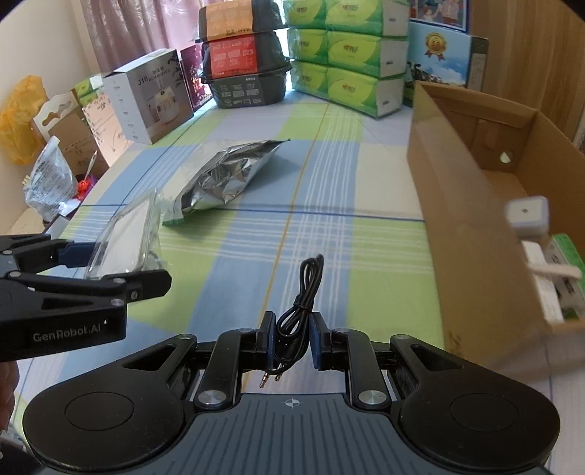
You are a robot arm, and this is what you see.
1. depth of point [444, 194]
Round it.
22cm
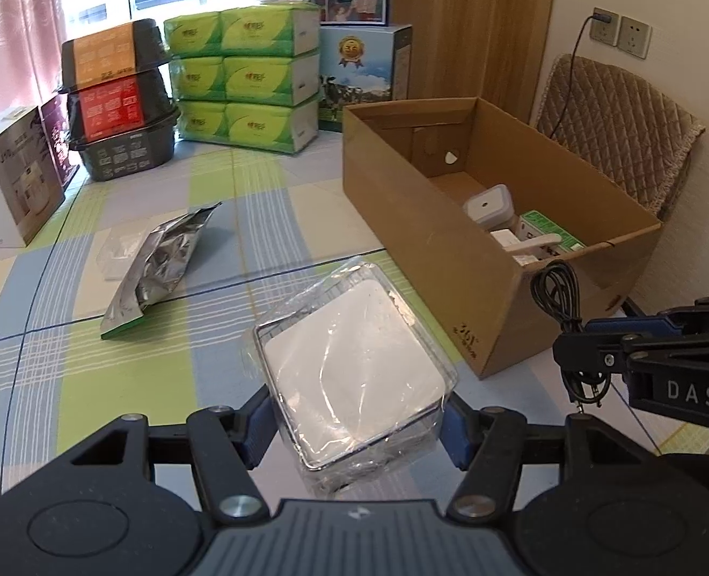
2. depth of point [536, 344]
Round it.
34cm
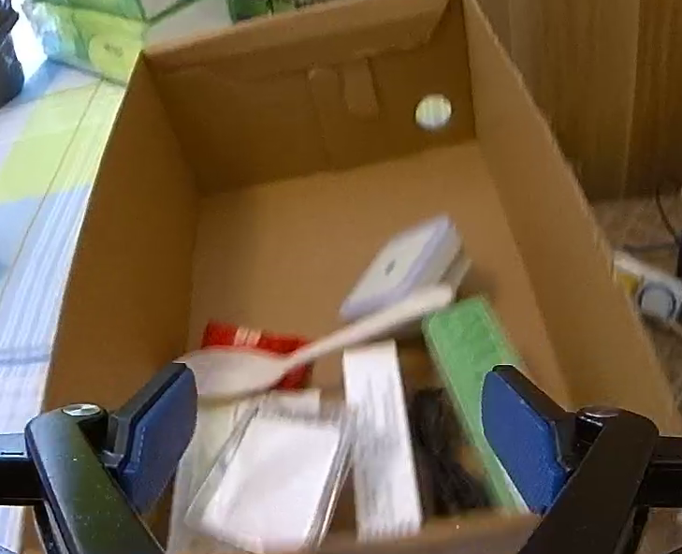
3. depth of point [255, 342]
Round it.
39cm
